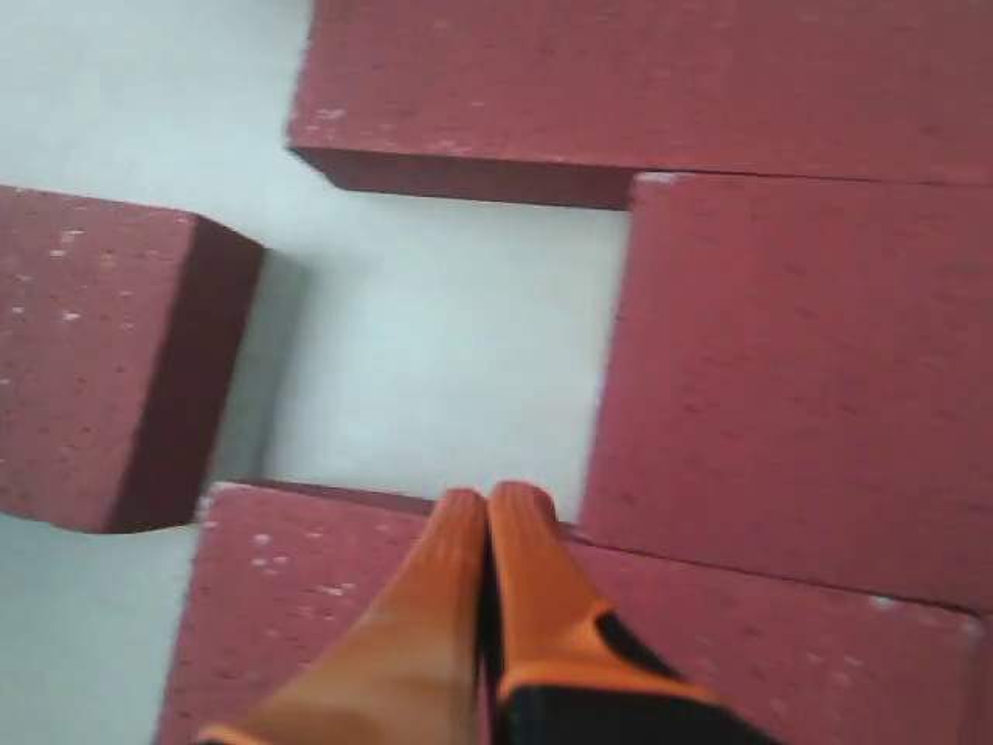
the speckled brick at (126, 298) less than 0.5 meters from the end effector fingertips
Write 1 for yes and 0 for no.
1
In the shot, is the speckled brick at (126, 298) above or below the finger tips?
above
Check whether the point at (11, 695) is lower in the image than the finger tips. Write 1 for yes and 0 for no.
1
